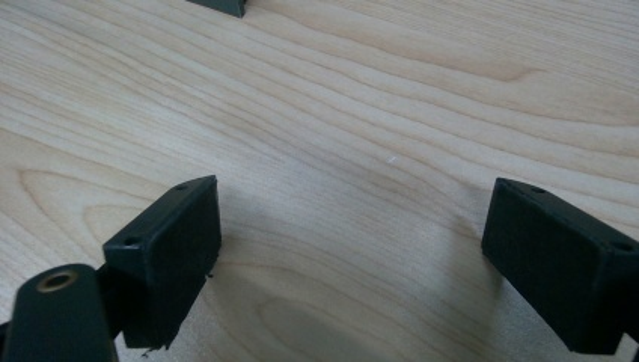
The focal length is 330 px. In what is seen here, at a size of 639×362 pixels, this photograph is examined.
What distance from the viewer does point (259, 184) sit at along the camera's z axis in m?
0.111

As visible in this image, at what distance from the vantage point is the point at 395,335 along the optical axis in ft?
0.295

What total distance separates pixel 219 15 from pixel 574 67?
15.7 centimetres

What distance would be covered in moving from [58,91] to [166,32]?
0.050 metres

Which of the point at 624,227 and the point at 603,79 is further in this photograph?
the point at 603,79

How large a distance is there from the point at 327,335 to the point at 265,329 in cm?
1.7

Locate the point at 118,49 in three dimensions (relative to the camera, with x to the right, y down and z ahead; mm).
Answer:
(-88, -58, 142)

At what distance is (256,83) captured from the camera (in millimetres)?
132

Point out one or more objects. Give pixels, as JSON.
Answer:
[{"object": "basket", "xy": [223, 6]}]

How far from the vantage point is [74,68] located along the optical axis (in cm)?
13.7

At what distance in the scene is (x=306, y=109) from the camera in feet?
0.414

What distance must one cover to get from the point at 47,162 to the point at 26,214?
0.020 m

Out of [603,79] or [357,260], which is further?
[603,79]

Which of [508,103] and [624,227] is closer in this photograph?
[624,227]

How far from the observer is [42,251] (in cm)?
10.1

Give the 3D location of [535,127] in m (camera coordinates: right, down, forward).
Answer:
(0.081, -0.020, 0.121)

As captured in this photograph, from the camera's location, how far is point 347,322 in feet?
0.300

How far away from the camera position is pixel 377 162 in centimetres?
11.5
